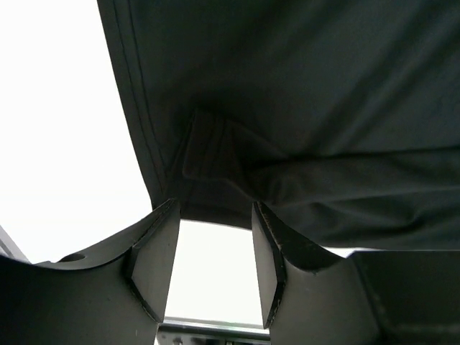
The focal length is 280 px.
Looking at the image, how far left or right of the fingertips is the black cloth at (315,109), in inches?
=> 2.2 inches to the right, more or less.
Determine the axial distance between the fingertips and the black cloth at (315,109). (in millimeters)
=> Around 49 millimeters to go.
